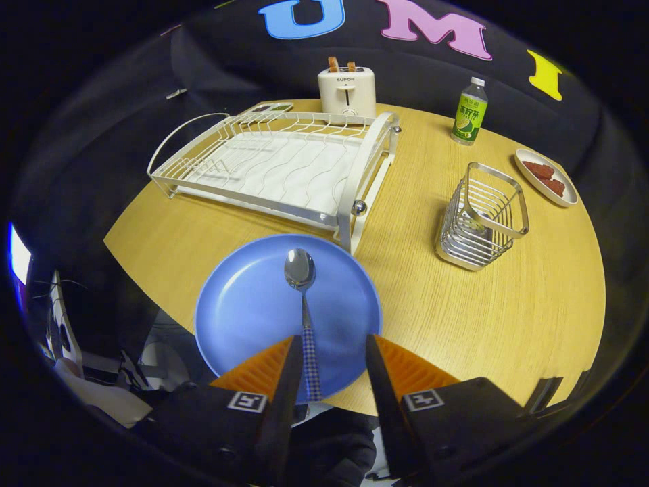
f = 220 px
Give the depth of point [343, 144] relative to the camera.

Point [343, 144] has a depth from the camera of 14.0in.

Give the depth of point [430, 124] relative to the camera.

Point [430, 124] has a depth from the camera of 16.8in.

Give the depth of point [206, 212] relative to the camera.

Point [206, 212] has a depth from the camera of 12.4in.

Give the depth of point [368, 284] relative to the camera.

Point [368, 284] has a depth from the camera of 7.1in.

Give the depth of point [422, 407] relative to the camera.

Point [422, 407] has a depth from the camera of 2.0in.

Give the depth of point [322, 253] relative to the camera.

Point [322, 253] has a depth from the camera of 8.4in.

